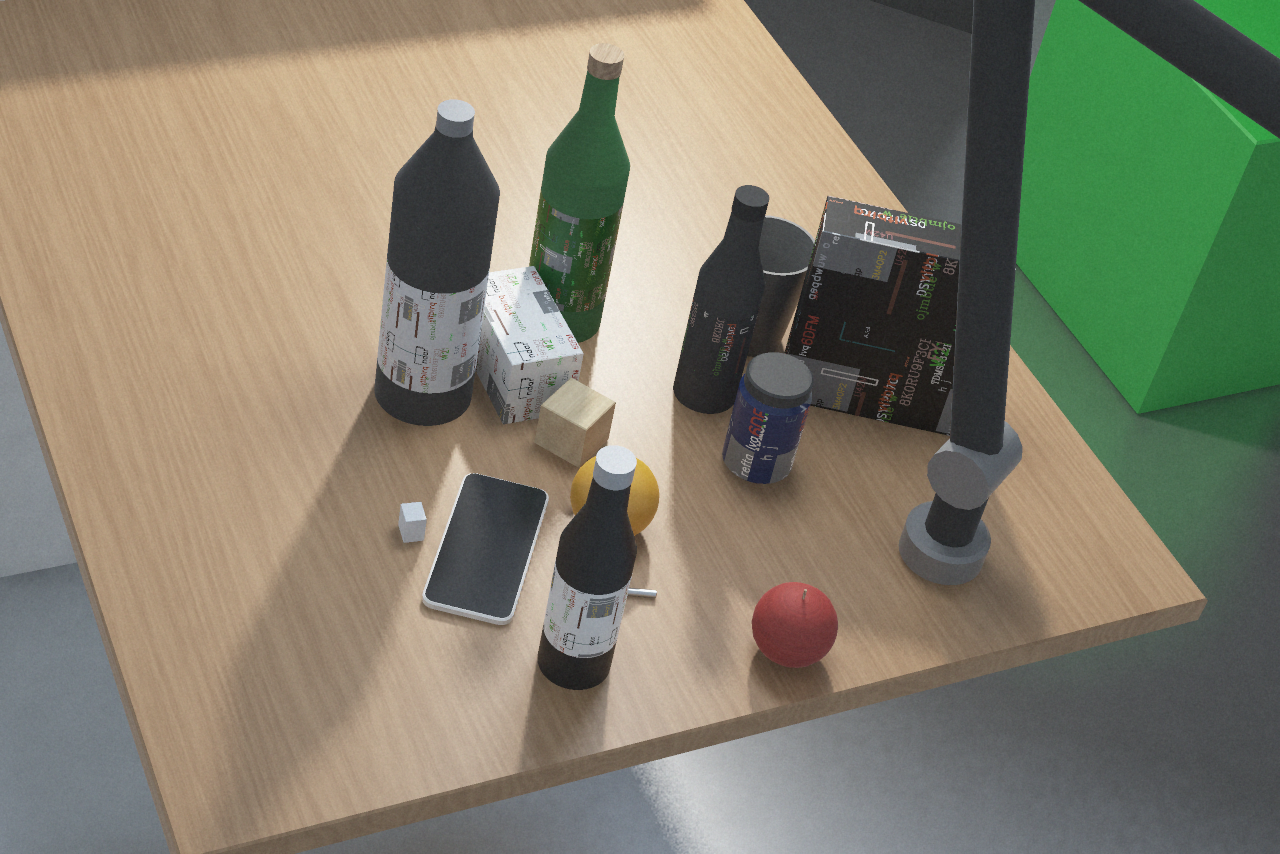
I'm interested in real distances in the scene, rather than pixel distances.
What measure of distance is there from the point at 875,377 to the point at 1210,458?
5.339ft

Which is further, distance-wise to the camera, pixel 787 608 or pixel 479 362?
pixel 479 362

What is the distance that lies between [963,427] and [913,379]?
0.20m

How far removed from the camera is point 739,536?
1833mm

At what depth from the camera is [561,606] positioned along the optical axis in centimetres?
162.5

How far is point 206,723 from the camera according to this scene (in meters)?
1.60

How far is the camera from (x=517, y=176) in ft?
7.07

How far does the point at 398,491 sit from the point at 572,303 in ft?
0.86

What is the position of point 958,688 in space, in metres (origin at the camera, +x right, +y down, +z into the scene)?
(0.448, 0.368, 2.958)

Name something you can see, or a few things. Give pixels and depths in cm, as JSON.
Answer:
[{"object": "box", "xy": [523, 345], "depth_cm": 185.7}]

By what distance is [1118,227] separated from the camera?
3405 mm

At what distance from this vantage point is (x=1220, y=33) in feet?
4.75

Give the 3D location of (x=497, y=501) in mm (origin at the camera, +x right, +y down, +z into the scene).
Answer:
(-122, 64, 1806)

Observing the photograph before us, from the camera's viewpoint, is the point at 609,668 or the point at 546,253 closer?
the point at 609,668

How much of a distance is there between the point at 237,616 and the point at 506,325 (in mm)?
369

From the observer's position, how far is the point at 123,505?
1747 mm

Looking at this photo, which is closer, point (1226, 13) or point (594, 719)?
point (594, 719)

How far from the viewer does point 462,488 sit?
1.81 meters
